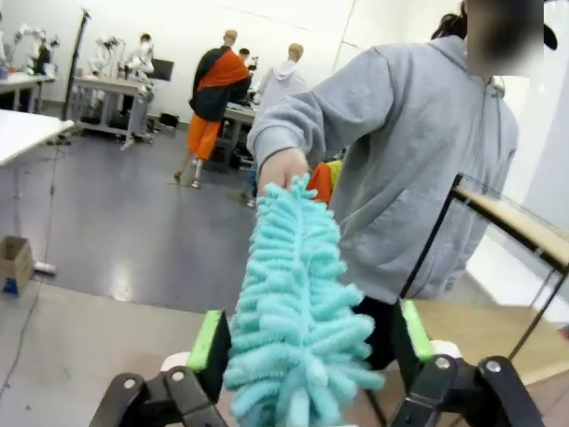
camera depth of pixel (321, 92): 0.59 m
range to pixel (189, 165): 4.13 m
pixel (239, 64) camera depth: 3.14 m
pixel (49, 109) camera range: 4.86 m
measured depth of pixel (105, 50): 4.10 m
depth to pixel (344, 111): 0.58 m
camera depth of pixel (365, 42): 5.67 m
